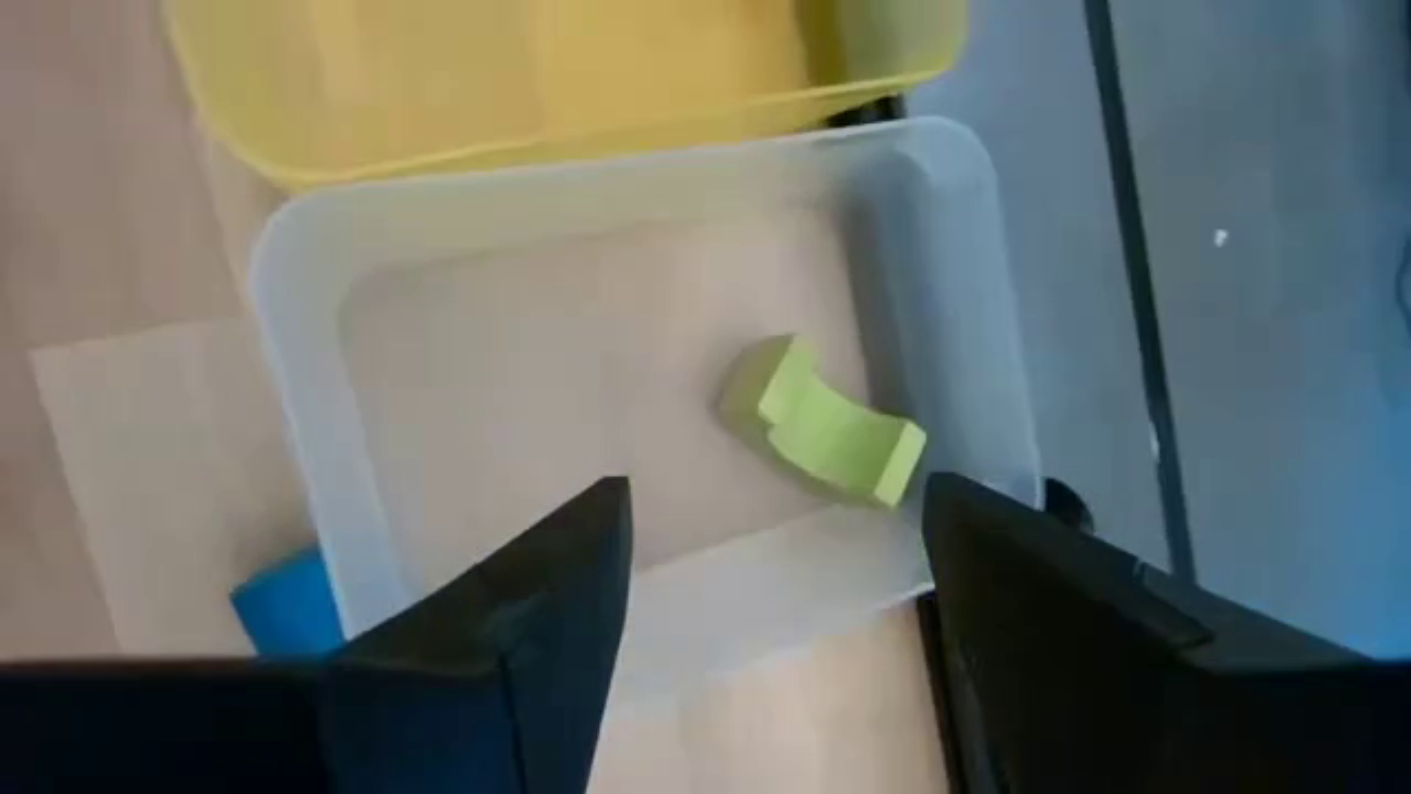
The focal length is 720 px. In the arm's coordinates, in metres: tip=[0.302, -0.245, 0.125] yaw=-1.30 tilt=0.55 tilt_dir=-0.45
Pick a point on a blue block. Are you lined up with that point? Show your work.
Blue block: at (281, 601)
Going straight down, the gripper lands at: (586, 471)
Error right in the picture ≈ -0.081 m
Error up in the picture ≈ -0.028 m
Picture right, in the arm's axes = (cos(yaw), sin(yaw)) = (cos(-1.30), sin(-1.30)) = (0.267, -0.964)
Picture up, in the arm's axes = (-sin(yaw), cos(yaw)) = (0.964, 0.267)
Move = error right × picture right + error up × picture up = -0.081 × (0.267, -0.964) + (-0.028) × (0.964, 0.267) = (-0.049, 0.071) m
Target = tip + move = (0.302, -0.245) + (-0.049, 0.071) = (0.253, -0.174) m
Length of the move = √((-0.049)² + 0.071²) = 0.086 m
Lined up (within 0.02 m)? 0.086 ≥ 0.02, so no
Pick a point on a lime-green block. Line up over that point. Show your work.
Lime-green block: at (834, 426)
Going straight down, the gripper lands at: (586, 471)
Error right in the picture ≈ 0.079 m
Error up in the picture ≈ 0.015 m
Picture right, in the arm's axes = (cos(yaw), sin(yaw)) = (cos(-1.30), sin(-1.30)) = (0.267, -0.964)
Picture up, in the arm's axes = (-sin(yaw), cos(yaw)) = (0.964, 0.267)
Move = error right × picture right + error up × picture up = 0.079 × (0.267, -0.964) + 0.015 × (0.964, 0.267) = (0.036, -0.072) m
Target = tip + move = (0.302, -0.245) + (0.036, -0.072) = (0.338, -0.317) m
Length of the move = √(0.036² + (-0.072)²) = 0.080 m
Lined up to begin with (within 0.02 m)? 0.080 ≥ 0.02, so no
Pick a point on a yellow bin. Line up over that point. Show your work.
Yellow bin: at (552, 65)
Going straight down, the gripper lands at: (586, 471)
Error right in the picture ≈ -0.015 m
Error up in the picture ≈ 0.126 m
Picture right, in the arm's axes = (cos(yaw), sin(yaw)) = (cos(-1.30), sin(-1.30)) = (0.267, -0.964)
Picture up, in the arm's axes = (-sin(yaw), cos(yaw)) = (0.964, 0.267)
Move = error right × picture right + error up × picture up = -0.015 × (0.267, -0.964) + 0.126 × (0.964, 0.267) = (0.117, 0.048) m
Target = tip + move = (0.302, -0.245) + (0.117, 0.048) = (0.419, -0.197) m
Length of the move = √(0.117² + 0.048²) = 0.126 m
Lined up to begin with (within 0.02 m)? 0.126 ≥ 0.02, so no
